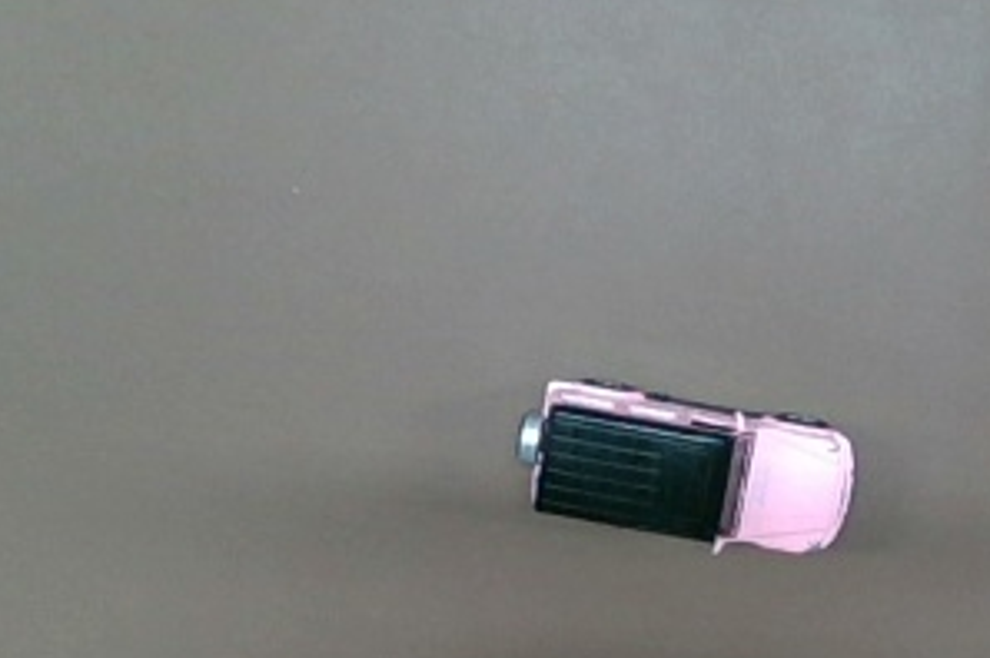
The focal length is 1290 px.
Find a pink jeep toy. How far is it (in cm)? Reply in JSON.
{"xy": [639, 460], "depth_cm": 46.6}
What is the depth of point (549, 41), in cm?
50.0
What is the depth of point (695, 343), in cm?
52.0
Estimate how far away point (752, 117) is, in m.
0.50
